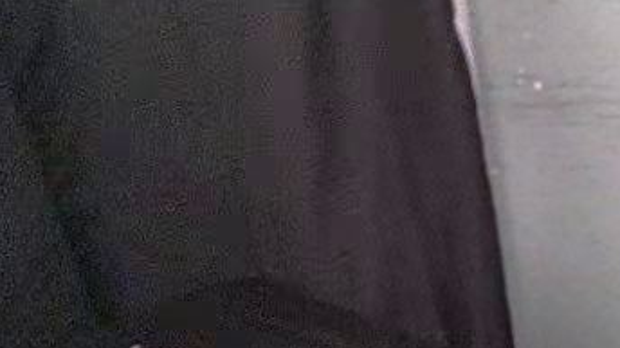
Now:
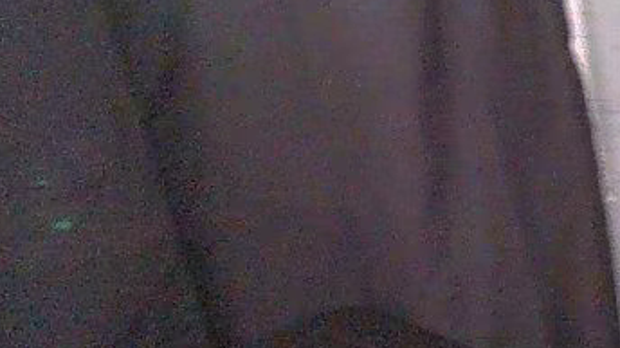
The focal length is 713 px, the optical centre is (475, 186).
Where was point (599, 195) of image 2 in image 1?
[483, 168]
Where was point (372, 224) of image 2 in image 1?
[261, 197]
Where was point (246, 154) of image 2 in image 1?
[128, 128]
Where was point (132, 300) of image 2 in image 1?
[9, 275]
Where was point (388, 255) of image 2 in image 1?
[278, 227]
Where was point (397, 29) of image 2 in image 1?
[282, 5]
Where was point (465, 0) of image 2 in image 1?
out of view
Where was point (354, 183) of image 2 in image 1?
[241, 157]
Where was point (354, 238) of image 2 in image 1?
[243, 212]
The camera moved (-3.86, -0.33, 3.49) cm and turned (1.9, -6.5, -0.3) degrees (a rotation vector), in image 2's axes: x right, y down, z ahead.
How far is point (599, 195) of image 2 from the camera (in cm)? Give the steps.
Match in image 1: (483, 168)
Lens distortion: small
Corrected for the turn = (483, 168) rotated by (-1.9, 6.5, 0.3) degrees = (564, 192)
Shift in x = 564 − 599 = -35 px
Pixels from centre = 564 − 475 = 89 px
Depth = (focal length × move right − pixels from centre × move ahead) ÷ shift = (713 × (-3.86) − 89 × 3.49) ÷ (-35) = (-2752.18 − 310.61) ÷ (-35) = -3062.79 ÷ (-35) = 87.5 cm
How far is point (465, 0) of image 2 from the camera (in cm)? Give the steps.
Match in image 1: out of view, so can't triangulate
Depth by eye ≈ 82.7 cm
